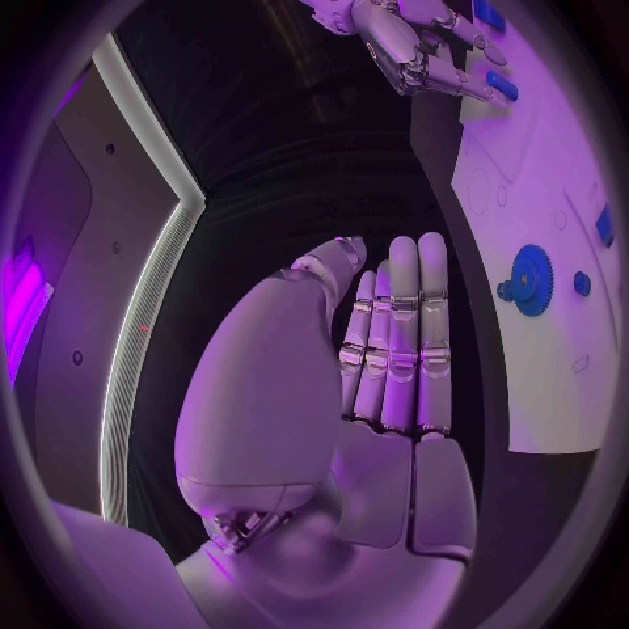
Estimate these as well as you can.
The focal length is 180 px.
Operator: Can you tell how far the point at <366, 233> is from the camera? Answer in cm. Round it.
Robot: around 73 cm
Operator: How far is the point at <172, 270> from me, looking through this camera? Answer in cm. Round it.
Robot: around 107 cm
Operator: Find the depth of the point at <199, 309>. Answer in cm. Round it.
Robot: around 87 cm
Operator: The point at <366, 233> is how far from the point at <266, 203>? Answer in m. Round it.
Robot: around 0.66 m
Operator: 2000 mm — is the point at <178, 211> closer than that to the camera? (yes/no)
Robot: yes
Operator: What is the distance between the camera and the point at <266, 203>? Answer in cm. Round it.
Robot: around 101 cm
